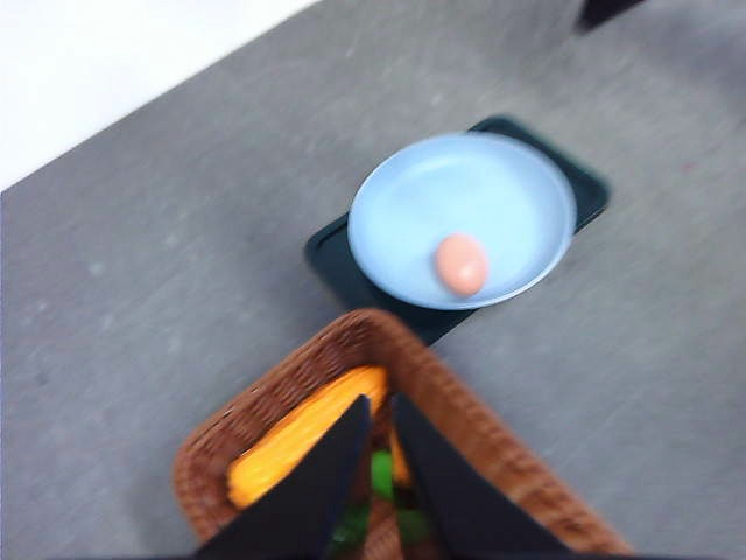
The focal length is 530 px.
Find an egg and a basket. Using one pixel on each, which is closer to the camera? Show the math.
Egg: pixel (462, 267), depth ≈ 46.4 cm
Basket: pixel (366, 337), depth ≈ 42.0 cm
Depths: 42.0 < 46.4
Closer to the camera: basket
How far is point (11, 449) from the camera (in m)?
0.47
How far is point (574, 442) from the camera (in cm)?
40.4
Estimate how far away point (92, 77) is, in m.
0.64
